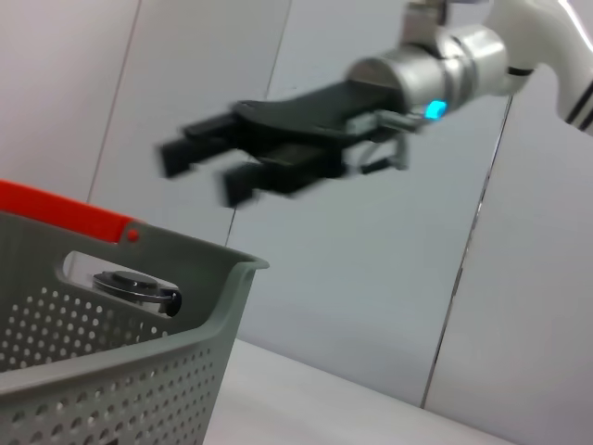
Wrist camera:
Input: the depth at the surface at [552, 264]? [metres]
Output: 0.814 metres
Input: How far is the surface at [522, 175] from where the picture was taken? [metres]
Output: 0.837 metres
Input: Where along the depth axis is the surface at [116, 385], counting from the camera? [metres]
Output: 0.240 metres
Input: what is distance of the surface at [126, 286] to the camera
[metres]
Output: 0.560 metres
